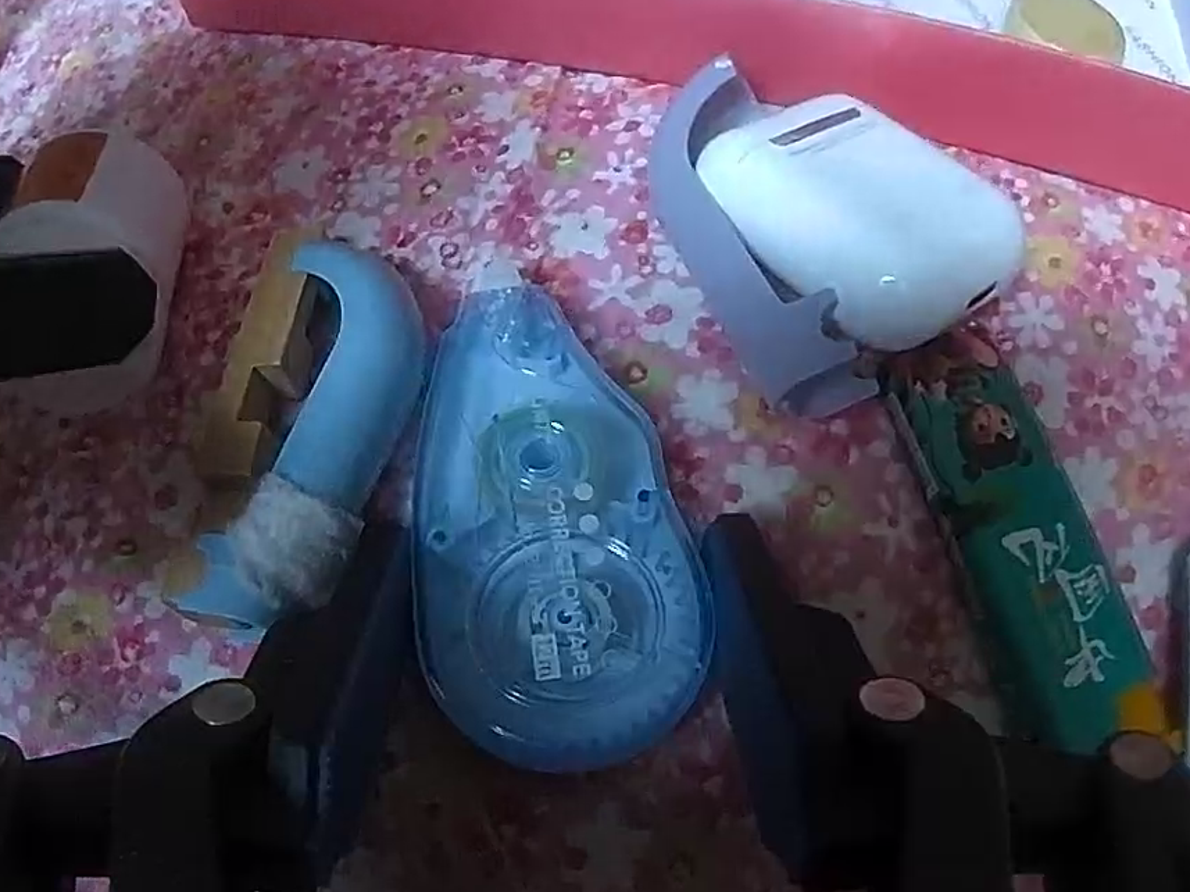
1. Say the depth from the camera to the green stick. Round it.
4 inches
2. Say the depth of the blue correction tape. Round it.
4 inches
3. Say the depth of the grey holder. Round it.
6 inches
